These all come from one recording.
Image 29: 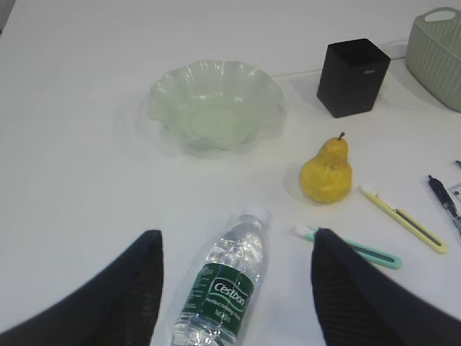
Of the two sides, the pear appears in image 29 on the right.
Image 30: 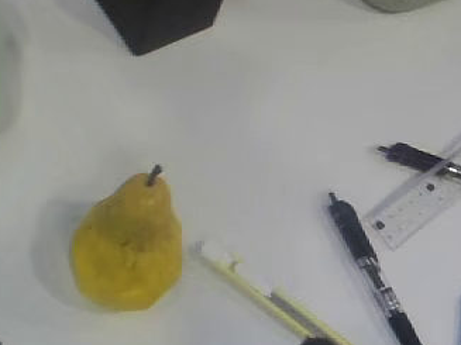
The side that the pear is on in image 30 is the left.
